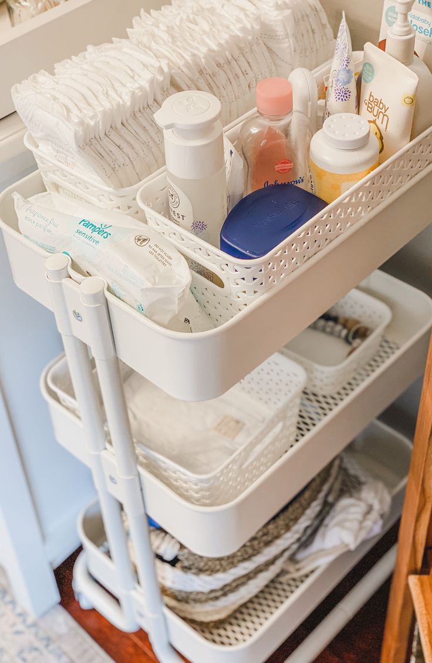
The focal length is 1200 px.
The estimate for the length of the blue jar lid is 0.10 m.
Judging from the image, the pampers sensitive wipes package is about 0.22 m long.
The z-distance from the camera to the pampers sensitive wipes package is 1.12 m.
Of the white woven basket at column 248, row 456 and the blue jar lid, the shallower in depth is the blue jar lid.
